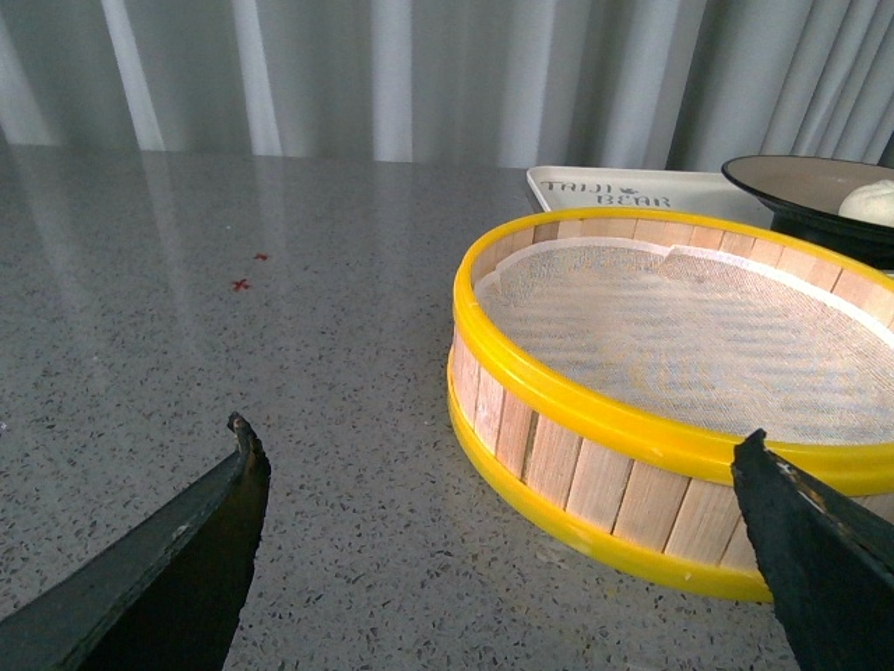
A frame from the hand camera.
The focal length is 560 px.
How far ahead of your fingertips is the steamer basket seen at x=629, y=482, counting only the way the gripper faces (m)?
0.061
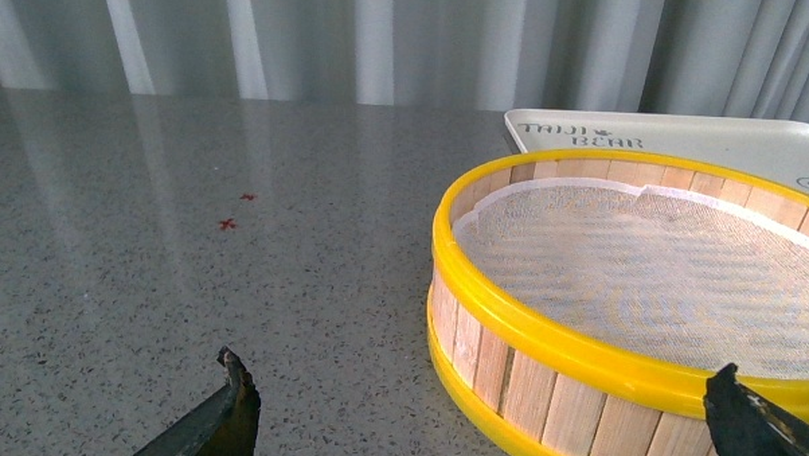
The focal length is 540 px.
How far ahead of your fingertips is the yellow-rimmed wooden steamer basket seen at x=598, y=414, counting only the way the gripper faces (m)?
0.060
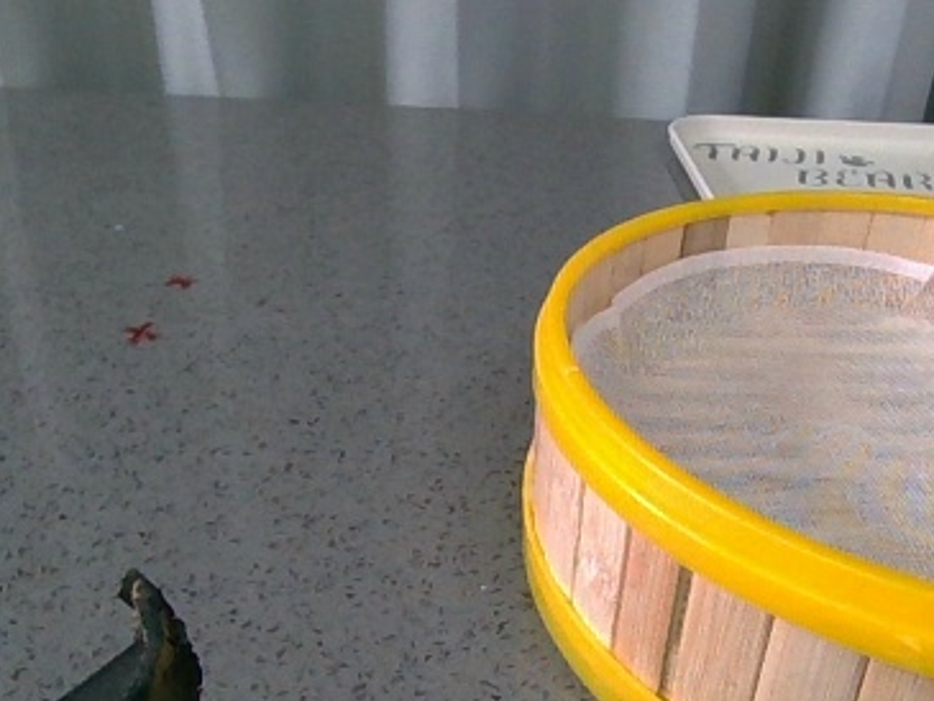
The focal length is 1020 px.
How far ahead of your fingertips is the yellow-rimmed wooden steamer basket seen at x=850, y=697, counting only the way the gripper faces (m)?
0.060
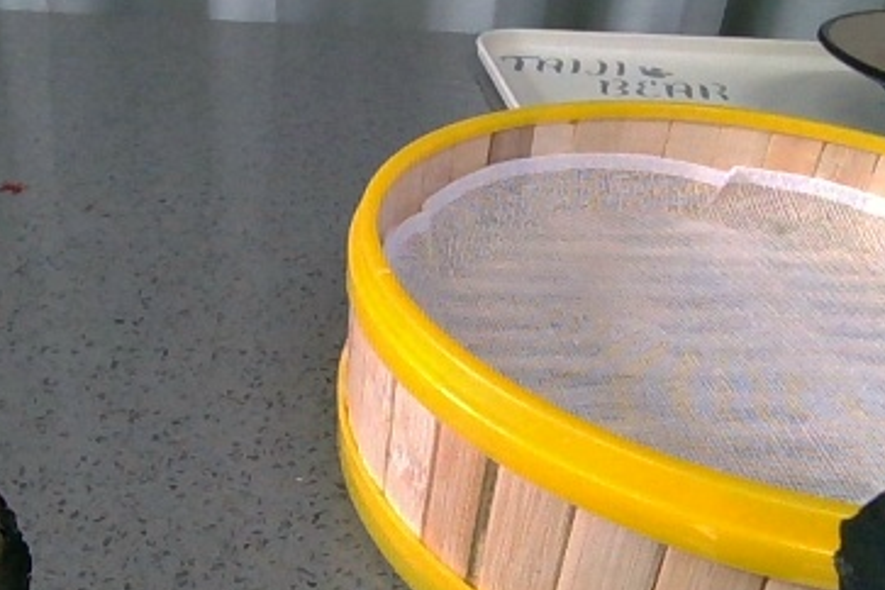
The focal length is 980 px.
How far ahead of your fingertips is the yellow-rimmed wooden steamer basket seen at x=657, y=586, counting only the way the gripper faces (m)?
0.059
